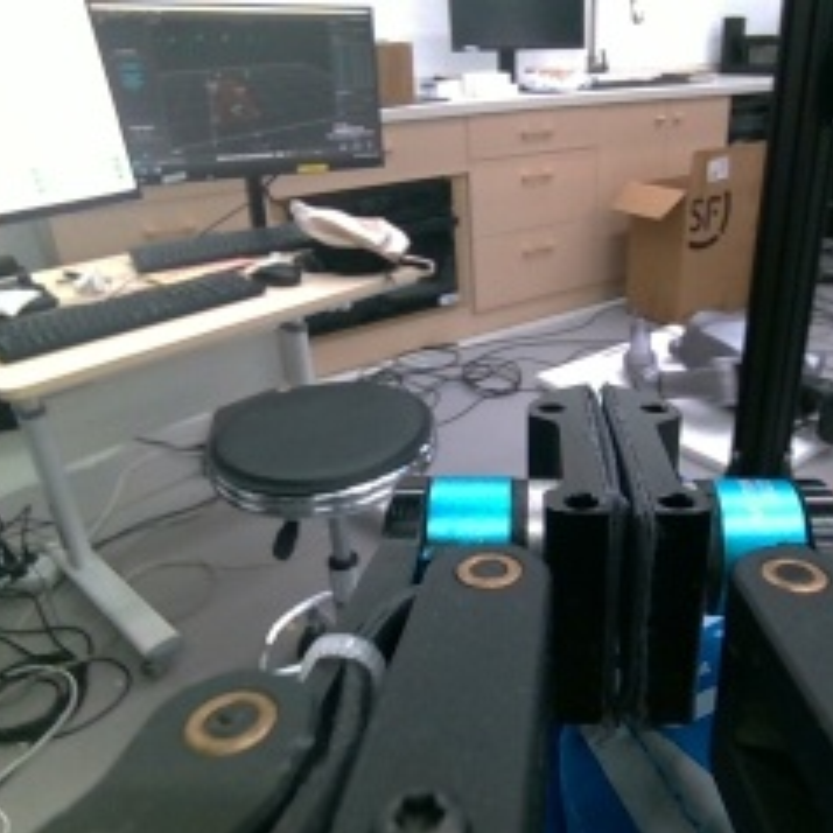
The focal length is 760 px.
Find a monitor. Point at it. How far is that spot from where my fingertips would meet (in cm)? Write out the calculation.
Where the fingertips would meet: at (589, 470), depth ~ 11.4 cm
Monitor: at (232, 89), depth ~ 149.6 cm
Forward = object depth - fingertip depth = 149.6 - 11.4 = 138.2 cm
Right of the fingertips ~ -58.8 cm
Down from the fingertips ~ -66.2 cm
Straight-line distance = sqrt(forward**2 + right**2 + down**2) = sqrt(138.2**2 + (-58.8)**2 + (-66.2)**2) = 164.1 cm
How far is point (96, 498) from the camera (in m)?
1.956
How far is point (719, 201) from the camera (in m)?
2.741
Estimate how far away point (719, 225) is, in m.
2.786
